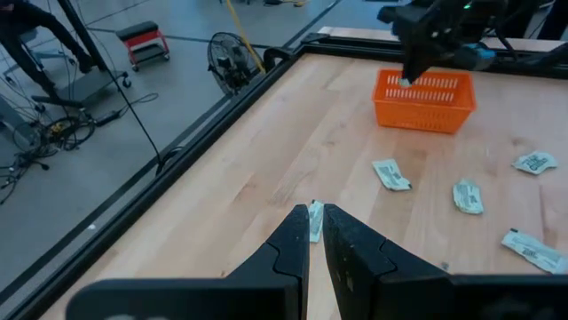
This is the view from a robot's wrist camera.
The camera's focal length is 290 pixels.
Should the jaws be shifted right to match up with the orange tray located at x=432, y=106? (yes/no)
yes

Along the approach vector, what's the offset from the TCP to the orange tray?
345 mm

